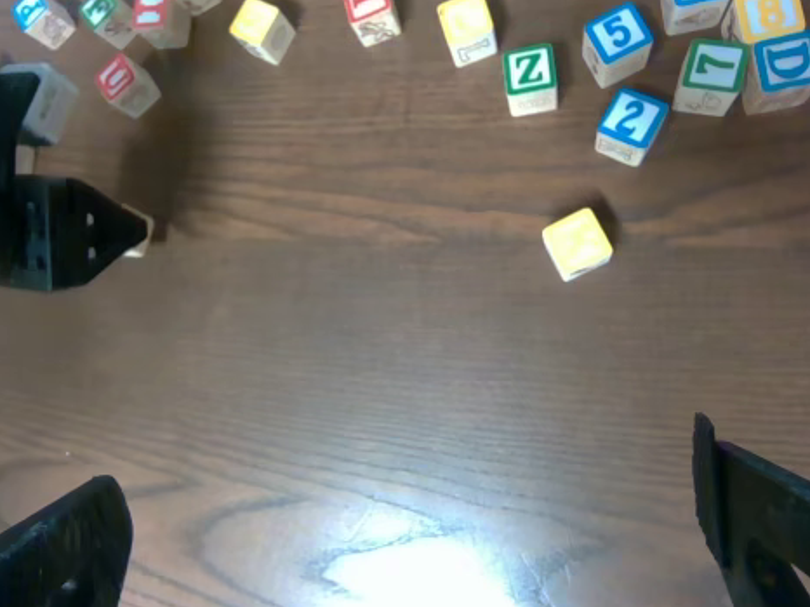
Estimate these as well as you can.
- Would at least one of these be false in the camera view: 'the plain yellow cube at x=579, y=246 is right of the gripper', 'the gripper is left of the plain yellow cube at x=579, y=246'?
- No
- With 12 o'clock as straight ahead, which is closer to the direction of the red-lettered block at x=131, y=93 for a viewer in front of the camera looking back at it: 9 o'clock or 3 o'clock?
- 3 o'clock
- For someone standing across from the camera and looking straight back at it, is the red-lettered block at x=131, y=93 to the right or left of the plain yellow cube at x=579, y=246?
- Right
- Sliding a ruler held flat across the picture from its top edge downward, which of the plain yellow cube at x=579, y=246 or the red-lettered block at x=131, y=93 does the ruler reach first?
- The red-lettered block
